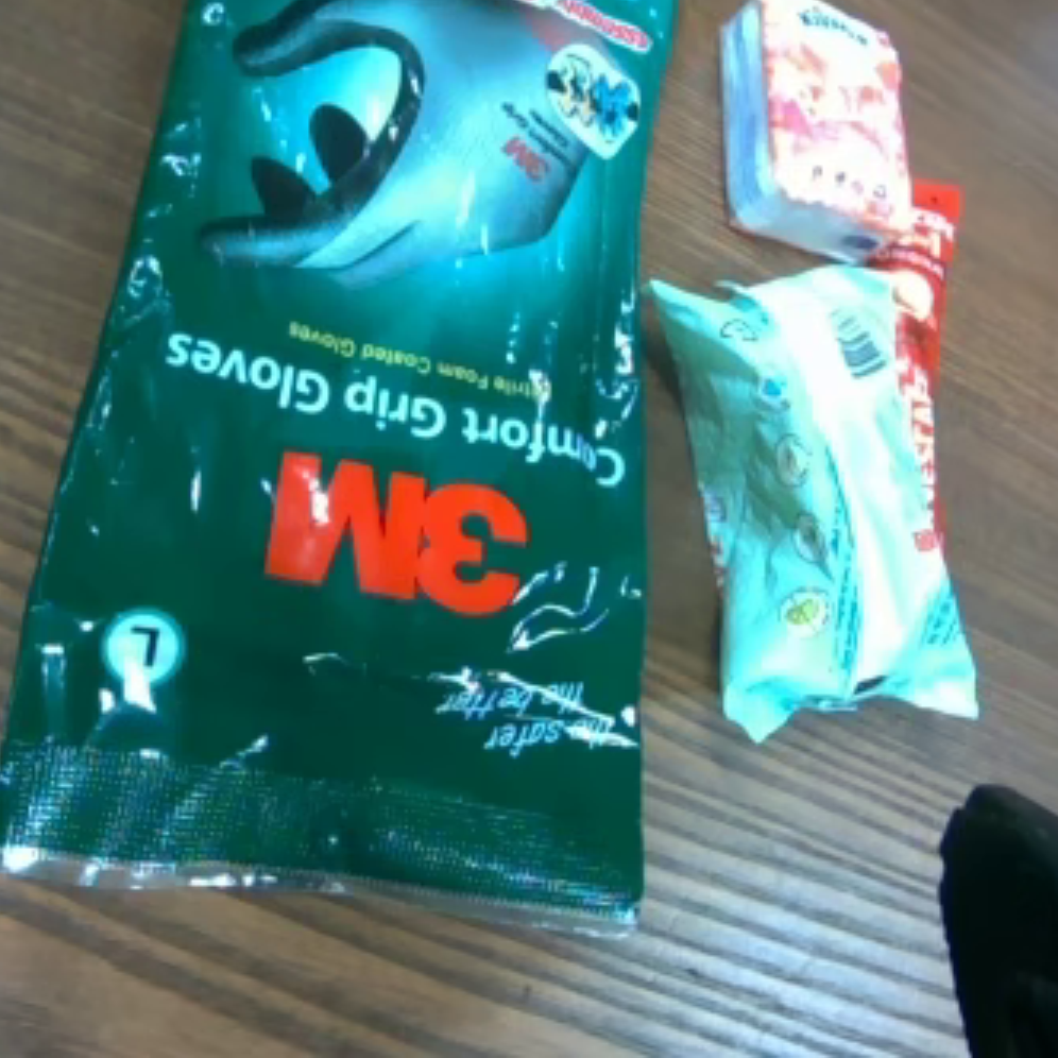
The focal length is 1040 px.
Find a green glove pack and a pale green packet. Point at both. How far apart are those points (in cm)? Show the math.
Green glove pack: pixel (323, 705), depth ≈ 21.6 cm
Pale green packet: pixel (839, 607), depth ≈ 24.4 cm
Gap across the image ≈ 12.1 cm
Depth gap = 24.4 - 21.6 = 2.8 cm
Total distance = √(gap across the image² + depth gap²) = √(12.1² + 2.8²) = 12.4 cm
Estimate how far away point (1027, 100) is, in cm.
39.2
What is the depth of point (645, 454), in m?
0.258
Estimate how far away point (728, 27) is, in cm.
32.3
